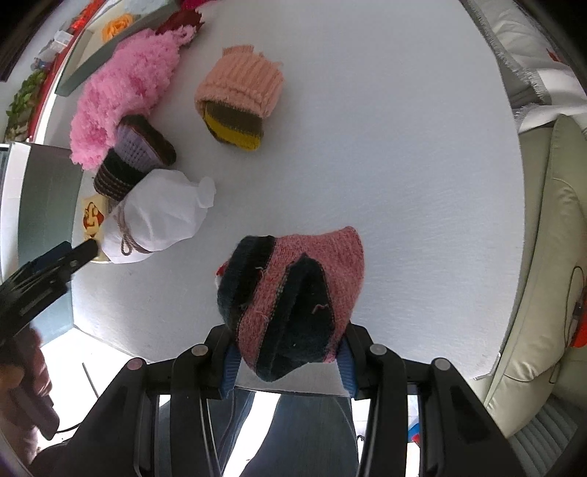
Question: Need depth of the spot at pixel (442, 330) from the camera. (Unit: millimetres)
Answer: about 179 mm

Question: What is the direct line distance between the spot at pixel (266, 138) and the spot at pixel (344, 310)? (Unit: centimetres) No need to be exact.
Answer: about 15 cm

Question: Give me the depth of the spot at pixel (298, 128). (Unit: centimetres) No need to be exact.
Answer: about 16 cm

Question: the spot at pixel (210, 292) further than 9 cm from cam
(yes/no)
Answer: yes

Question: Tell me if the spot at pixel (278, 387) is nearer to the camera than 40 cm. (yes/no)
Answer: yes

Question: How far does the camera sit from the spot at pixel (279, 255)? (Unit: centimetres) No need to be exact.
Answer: about 9 cm

